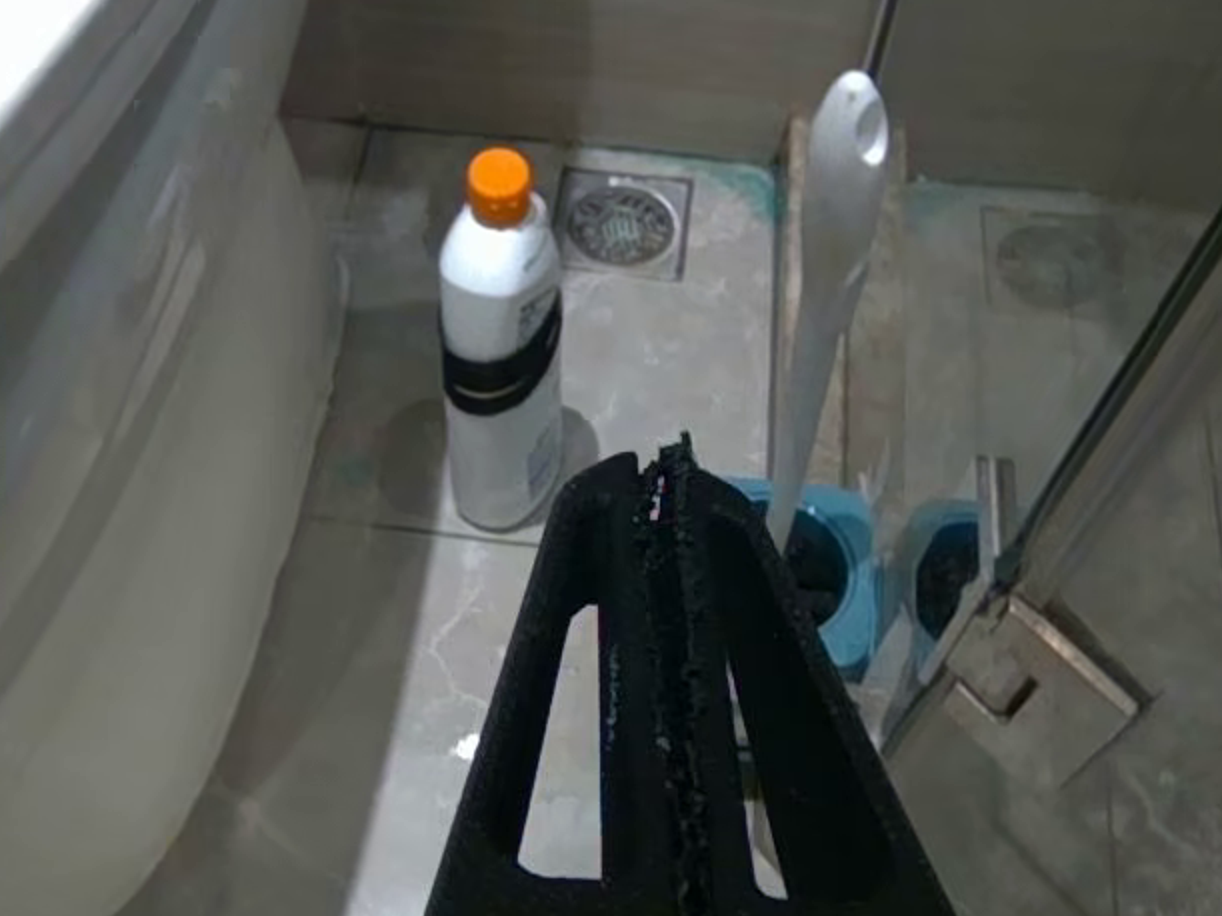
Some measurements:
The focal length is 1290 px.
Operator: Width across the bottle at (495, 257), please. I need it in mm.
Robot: 66
